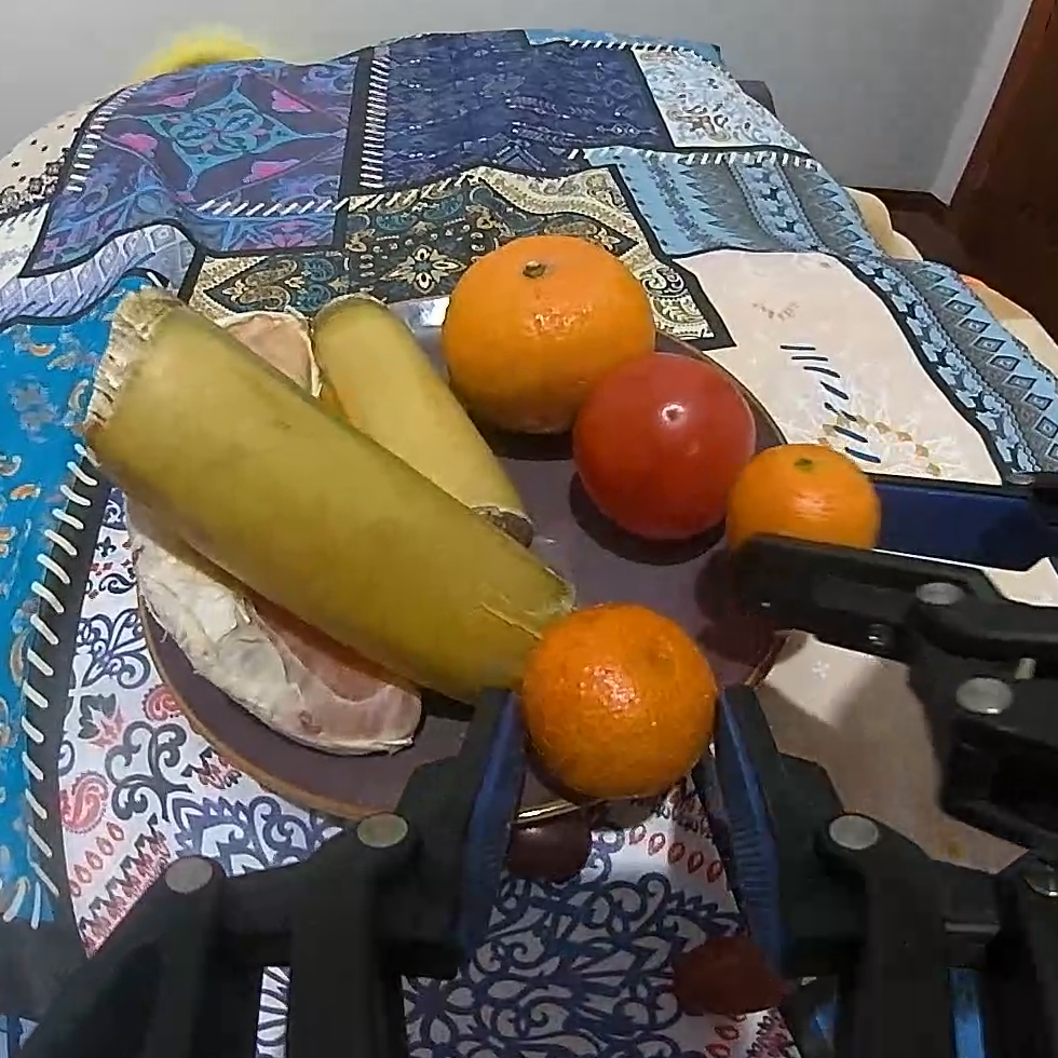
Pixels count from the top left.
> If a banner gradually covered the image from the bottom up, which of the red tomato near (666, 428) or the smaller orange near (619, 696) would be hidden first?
The smaller orange.
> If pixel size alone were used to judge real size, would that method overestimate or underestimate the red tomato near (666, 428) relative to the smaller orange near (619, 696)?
Underestimate.
